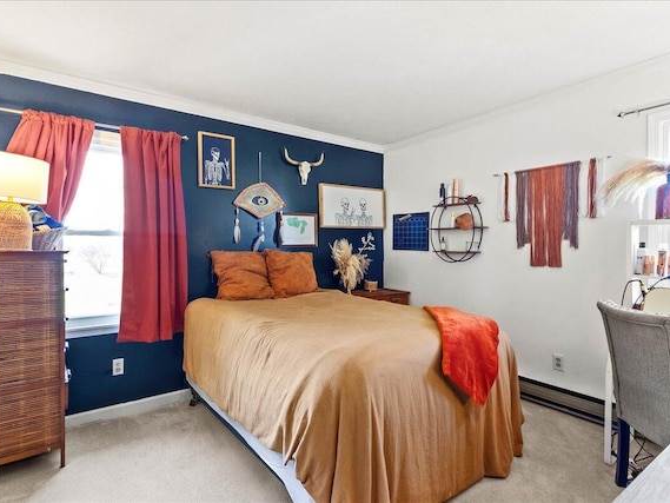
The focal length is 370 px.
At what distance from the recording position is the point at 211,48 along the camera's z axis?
222 cm

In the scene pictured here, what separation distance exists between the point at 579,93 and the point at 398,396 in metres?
2.72

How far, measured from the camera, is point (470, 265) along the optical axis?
360 centimetres

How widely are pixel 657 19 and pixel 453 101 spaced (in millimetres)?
1323

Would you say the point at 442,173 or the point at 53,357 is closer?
the point at 53,357

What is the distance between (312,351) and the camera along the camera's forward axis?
1642 millimetres

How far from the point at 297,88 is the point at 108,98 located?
1.42 m

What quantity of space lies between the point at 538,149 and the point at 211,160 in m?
2.77

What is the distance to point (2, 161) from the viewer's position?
186cm

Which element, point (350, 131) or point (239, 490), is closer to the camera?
point (239, 490)

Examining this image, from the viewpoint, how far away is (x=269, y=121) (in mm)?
3534

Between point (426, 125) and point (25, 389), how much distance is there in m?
3.76

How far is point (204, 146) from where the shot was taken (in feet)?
10.4

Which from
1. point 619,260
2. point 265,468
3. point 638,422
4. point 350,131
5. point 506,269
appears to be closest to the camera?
point 638,422

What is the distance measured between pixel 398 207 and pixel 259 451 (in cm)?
314

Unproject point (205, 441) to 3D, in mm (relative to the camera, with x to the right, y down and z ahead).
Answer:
(-845, 1235, 2364)

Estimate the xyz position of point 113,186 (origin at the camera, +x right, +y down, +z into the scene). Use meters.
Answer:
(-1.73, -0.50, 2.81)

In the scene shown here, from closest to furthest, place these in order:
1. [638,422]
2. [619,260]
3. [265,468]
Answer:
[638,422], [265,468], [619,260]

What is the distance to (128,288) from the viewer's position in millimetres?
2700

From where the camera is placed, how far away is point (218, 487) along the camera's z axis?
1909 mm

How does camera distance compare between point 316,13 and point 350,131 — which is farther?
point 350,131

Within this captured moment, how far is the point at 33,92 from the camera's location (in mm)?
2445

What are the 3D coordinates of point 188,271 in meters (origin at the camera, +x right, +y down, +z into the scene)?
(-1.24, 0.17, 3.08)
